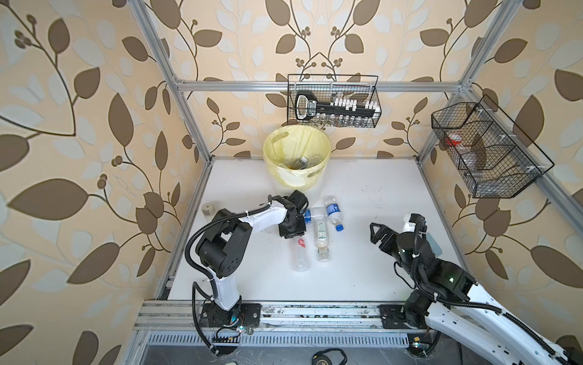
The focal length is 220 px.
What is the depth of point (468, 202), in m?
0.918
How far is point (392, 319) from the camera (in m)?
0.733
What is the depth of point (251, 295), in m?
0.858
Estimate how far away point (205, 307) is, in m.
0.767
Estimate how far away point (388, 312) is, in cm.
75.5
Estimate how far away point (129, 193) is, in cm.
71.4
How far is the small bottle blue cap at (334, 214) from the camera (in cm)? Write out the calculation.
Opposite edges: (330, 196), (337, 231)
Real size ≈ 16.1 cm
Size in the image = √((337 - 330)² + (231 - 196)²) = 36 px
Distance from the camera = focal length · real size / size in the image = 220 · 16.1 / 36 = 98.4 cm
